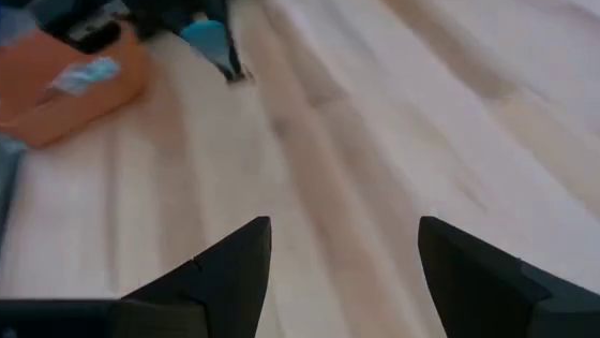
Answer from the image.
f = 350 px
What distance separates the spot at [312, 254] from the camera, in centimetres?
26.5 centimetres or so.
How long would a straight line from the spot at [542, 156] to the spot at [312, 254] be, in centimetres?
About 18.5 centimetres apart.
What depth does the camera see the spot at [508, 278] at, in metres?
0.065 metres.
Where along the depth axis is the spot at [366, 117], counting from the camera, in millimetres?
318 millimetres, roughly.
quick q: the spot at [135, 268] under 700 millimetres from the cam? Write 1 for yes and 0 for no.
1
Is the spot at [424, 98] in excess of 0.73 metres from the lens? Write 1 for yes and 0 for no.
0
